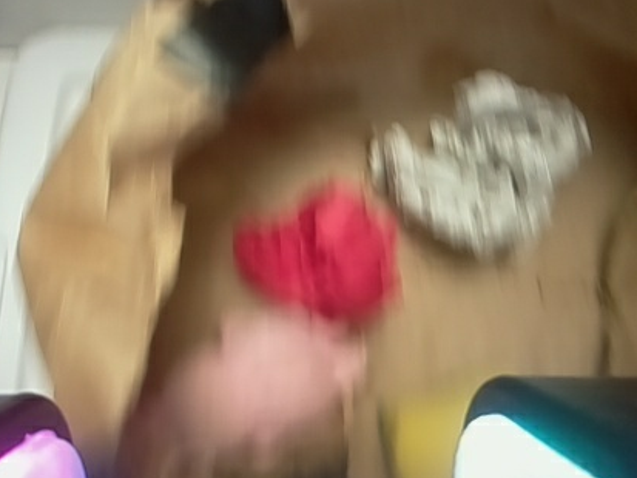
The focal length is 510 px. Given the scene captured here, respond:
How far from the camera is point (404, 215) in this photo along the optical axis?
22.8 centimetres

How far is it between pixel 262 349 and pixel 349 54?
13.2 centimetres

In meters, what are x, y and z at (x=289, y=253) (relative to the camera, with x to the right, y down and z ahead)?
(-0.011, 0.005, 0.188)

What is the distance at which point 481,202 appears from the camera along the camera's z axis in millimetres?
203

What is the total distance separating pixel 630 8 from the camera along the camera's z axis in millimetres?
183

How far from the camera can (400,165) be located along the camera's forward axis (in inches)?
8.12

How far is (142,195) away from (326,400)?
0.346 feet

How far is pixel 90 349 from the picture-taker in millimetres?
102

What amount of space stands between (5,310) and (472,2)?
23.6 cm

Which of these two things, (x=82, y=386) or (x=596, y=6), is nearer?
(x=82, y=386)

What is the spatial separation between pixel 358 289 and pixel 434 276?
0.063 m

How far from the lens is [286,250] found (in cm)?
18.8

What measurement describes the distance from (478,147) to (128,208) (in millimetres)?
149

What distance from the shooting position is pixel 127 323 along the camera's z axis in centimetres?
10.9

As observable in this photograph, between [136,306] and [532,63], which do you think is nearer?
[136,306]

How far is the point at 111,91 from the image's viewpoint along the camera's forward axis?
0.397 feet

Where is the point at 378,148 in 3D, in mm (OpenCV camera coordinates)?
(26, -38, 220)

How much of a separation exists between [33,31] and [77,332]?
0.203m

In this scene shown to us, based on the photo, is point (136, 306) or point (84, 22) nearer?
point (136, 306)

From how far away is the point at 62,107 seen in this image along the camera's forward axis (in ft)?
0.742

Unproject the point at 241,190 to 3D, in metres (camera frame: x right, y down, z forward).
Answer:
(-0.034, -0.022, 0.227)
